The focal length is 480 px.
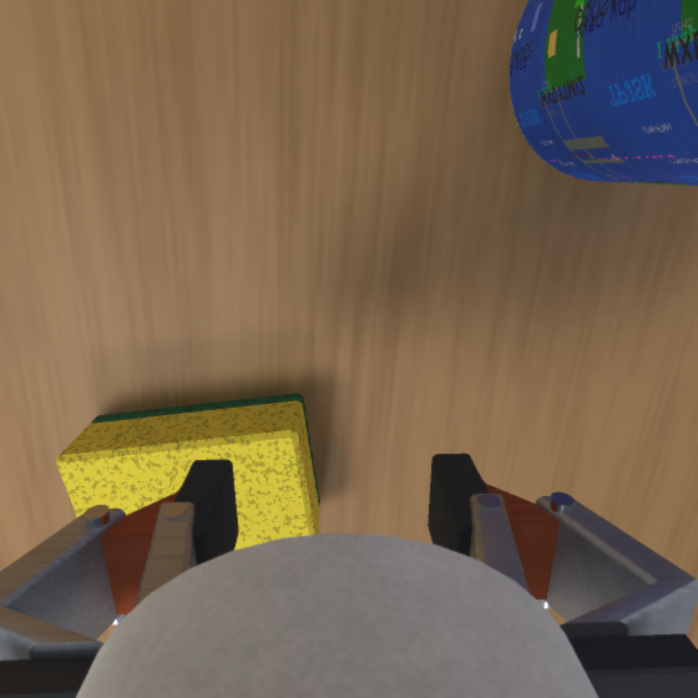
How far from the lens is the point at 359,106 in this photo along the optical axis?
16.5cm

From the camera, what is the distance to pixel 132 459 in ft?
0.568

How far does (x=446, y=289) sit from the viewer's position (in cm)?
18.8

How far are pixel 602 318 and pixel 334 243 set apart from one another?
11.2cm

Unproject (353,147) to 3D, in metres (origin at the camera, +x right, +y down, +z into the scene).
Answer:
(0.002, -0.071, 0.170)

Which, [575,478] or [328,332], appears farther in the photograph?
[575,478]

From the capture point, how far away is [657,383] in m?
0.205

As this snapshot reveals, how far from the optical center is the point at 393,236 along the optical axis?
18.1 centimetres

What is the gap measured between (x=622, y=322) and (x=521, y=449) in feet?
0.223

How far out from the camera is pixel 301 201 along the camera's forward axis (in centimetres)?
17.5

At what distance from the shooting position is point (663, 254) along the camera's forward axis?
0.185m

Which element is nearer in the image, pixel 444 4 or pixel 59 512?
pixel 444 4

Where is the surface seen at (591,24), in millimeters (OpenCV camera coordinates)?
(54, -72, 107)

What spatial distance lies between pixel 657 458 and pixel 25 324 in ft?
0.900

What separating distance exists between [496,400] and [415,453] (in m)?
0.042

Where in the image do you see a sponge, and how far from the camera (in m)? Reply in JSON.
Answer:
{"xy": [178, 435], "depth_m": 0.178}

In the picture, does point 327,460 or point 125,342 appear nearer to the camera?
point 125,342

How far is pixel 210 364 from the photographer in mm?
197
